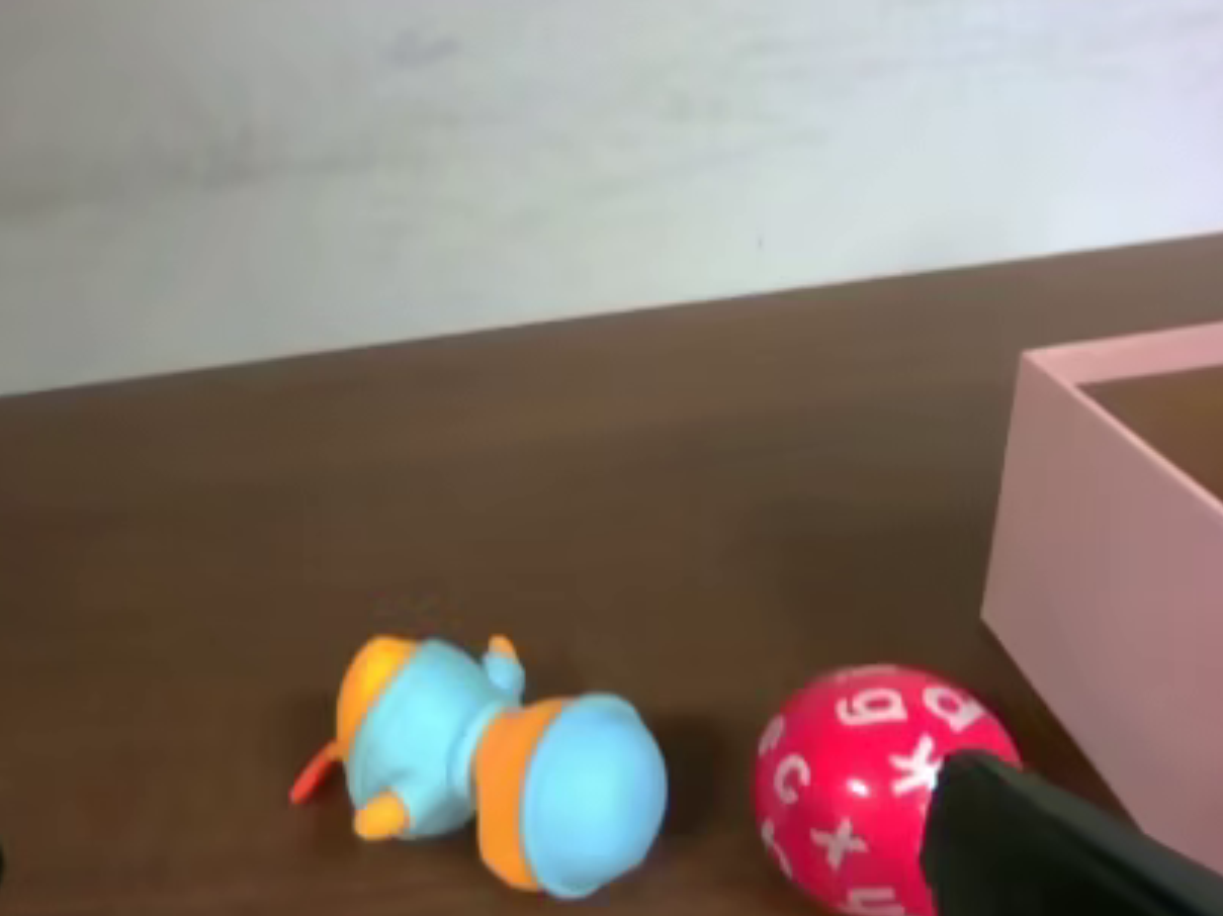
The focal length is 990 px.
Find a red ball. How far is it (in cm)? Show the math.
Position in the image: (860, 741)
Edge pixels: (812, 895), (928, 675)
Apparent size = sqrt((928 - 812)^2 + (895 - 675)^2) = 249 px
Physical size: about 6.2 cm
Distance = focal length * physical size / apparent size = 990 * 6.2 / 249 = 24.7 cm
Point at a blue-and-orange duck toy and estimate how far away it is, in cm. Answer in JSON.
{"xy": [547, 765], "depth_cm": 25.4}
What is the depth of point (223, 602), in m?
0.41
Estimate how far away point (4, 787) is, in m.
0.34
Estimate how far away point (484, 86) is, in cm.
55.5
